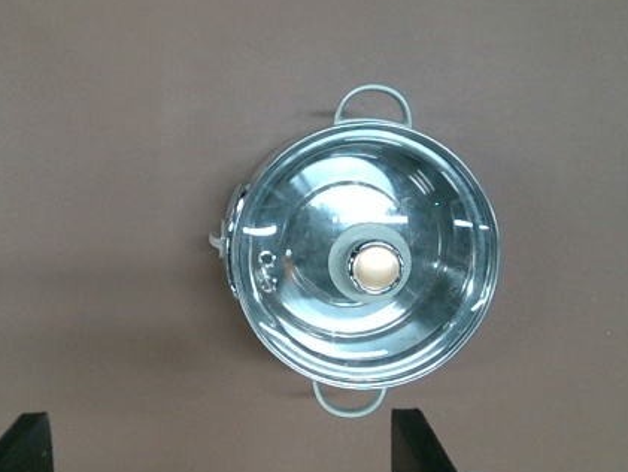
- Let me know the depth of the spot at (296, 281). A rough figure will do.
- The depth is 606 millimeters.
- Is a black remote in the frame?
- no
- What is the distance between the camera and the spot at (246, 445)? A rough figure will do.
- I'd say 668 millimeters.
- Which is more close to camera, the spot at (231, 23) or the pot @ (363, 262)?
- Should be the pot @ (363, 262).
